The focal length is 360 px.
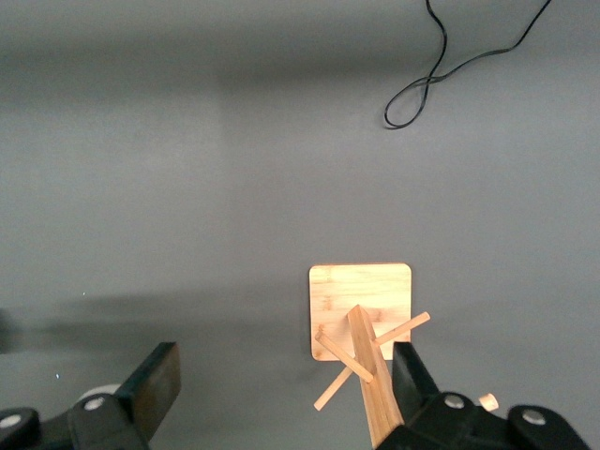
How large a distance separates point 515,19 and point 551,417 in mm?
611

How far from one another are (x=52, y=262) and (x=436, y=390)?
0.68m

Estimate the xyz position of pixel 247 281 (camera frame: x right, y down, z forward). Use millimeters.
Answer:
(-89, 91, 594)

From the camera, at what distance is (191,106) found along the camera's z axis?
0.56m

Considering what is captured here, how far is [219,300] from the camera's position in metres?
0.60

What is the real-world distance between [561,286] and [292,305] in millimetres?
430

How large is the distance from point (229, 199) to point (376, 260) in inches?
10.00

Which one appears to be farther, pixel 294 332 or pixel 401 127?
pixel 294 332

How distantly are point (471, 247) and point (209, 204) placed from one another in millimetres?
421

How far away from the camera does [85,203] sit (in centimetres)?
58.9

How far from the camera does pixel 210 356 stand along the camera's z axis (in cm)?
61.5

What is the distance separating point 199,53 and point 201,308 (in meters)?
0.41

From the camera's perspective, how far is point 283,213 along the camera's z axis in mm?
577

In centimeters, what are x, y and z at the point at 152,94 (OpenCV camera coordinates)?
(-23.4, -20.6, 56.2)

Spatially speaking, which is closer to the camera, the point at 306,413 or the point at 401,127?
the point at 401,127

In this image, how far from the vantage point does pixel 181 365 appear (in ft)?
2.03

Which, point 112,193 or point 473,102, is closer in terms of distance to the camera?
point 473,102

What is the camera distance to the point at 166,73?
55.7 cm

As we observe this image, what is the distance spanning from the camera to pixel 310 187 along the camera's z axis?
0.57 meters

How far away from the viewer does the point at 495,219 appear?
0.56 meters

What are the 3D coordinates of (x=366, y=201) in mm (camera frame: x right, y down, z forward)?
(99, -40, 569)
